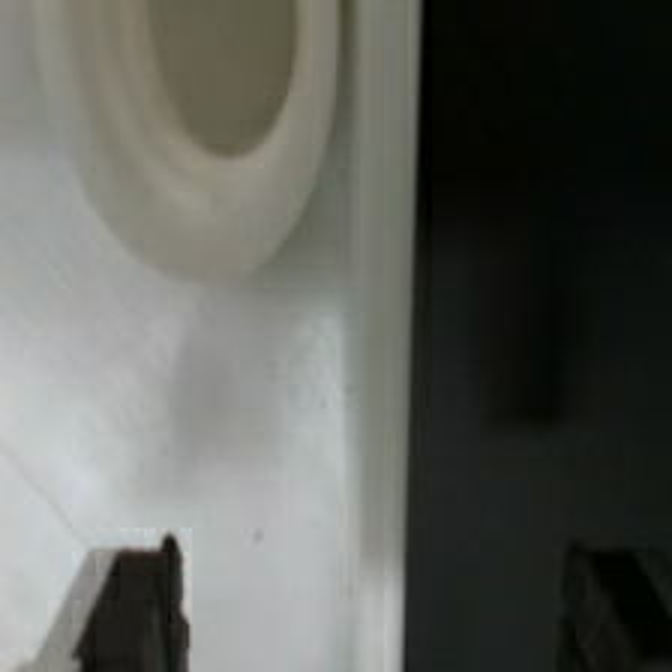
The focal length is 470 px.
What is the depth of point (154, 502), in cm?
9.7
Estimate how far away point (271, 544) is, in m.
0.100
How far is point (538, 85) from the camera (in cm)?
8.3
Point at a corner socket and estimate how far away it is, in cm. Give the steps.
Pixel: (211, 121)
Endpoints: (64, 141), (328, 141)
Size in the image = 328 - 64 = 264 px
True size ~ 4.3 cm
Distance = focal length * true size / size in the image = 470 * 4.3 / 264 = 7.7 cm
